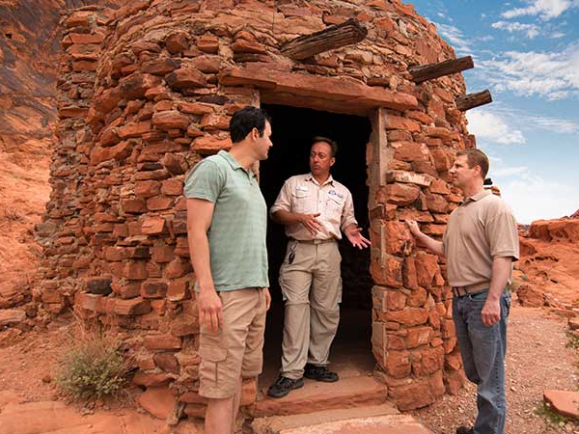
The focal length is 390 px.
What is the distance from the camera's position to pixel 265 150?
2.32 meters

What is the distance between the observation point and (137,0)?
383cm

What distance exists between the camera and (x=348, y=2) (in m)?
3.56

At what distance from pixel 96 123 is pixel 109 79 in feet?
1.99

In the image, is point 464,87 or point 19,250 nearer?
point 464,87

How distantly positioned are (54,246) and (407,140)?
457 centimetres

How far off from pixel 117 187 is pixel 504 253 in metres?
3.03

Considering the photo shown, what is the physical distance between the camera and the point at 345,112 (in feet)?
12.1

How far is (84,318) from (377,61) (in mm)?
3523

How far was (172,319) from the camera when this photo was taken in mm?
2999

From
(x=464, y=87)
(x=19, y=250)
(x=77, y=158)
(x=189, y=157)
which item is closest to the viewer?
(x=189, y=157)

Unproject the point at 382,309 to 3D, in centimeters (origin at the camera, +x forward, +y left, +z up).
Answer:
(328, -80, -78)

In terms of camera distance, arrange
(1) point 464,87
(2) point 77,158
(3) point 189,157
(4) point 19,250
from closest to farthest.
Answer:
1. (3) point 189,157
2. (1) point 464,87
3. (2) point 77,158
4. (4) point 19,250

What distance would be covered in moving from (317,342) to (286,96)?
2106 mm

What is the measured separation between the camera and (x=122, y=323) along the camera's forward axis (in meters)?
3.20

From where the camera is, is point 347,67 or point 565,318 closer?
point 347,67

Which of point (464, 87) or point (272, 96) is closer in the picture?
point (272, 96)

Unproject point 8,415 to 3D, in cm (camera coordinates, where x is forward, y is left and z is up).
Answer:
(307, 205, -146)

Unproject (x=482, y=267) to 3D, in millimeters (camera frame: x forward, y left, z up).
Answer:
(2367, -1210, -316)

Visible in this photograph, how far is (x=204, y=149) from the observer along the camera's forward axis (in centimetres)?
303

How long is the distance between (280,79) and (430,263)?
1.99 meters

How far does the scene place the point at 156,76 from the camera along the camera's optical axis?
320 cm

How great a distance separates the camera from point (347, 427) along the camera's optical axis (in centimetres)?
269
